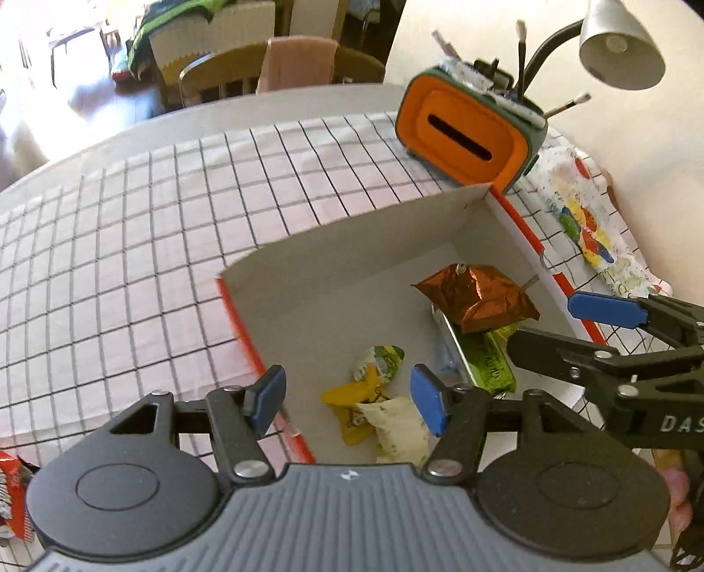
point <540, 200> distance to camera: 488 mm
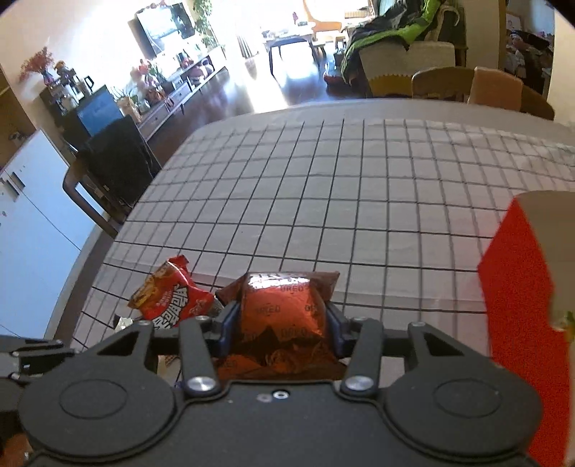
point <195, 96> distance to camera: 3155 mm
